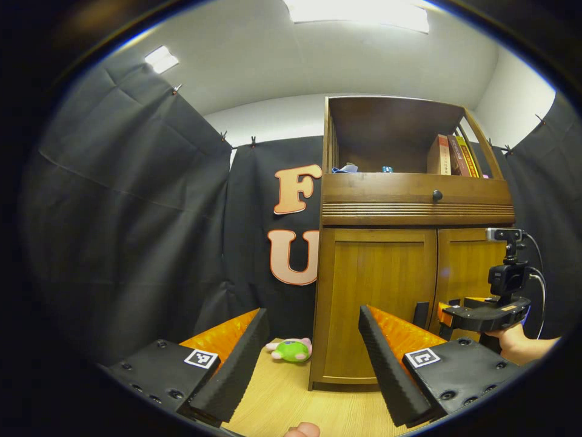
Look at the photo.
Q: Where along the depth axis is the point at column 413, row 247, counting from the camera, in centimeters?
A: It's roughly 37.0 centimetres from the lens.
Q: Which is closer to where the photo was taken from, the point at column 367, row 165 or the point at column 387, row 341?
A: The point at column 387, row 341.
Q: Compute the depth of the point at column 375, row 255 in camera coordinates. (Unit: centimeters)
A: Close to 39.4 centimetres.
Q: Roughly how far is the point at column 331, row 348 from the point at column 164, row 319 in the actual scene, in centimeters?
A: Approximately 63.6 centimetres.
Q: What is the direct line distance between the point at column 387, row 341 and the point at column 367, row 165, in centimeters?
A: Somewhere around 89.4 centimetres.
Q: Which lies at a shorter distance from the camera: the point at column 331, row 348 or the point at column 297, row 323?
A: The point at column 331, row 348 is the nearer one.
Q: Tell me how far into the scene the point at column 164, row 319 sits, measured from the camera. (Unit: centimeters)
A: Somewhere near 54.4 centimetres.
